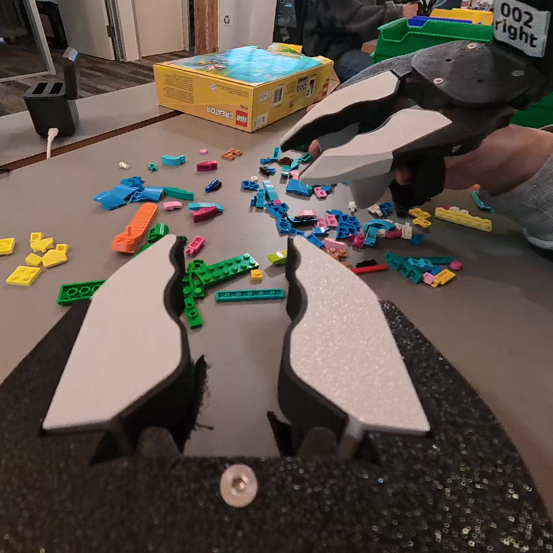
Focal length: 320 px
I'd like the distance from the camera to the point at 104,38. The camera is 350.7 cm from the point at 104,38.
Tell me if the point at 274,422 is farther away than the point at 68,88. no
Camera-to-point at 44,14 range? About 349.0 cm from the camera.
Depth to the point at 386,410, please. Close to 6.9 cm.
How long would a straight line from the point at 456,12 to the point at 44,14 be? approx 467.8 cm
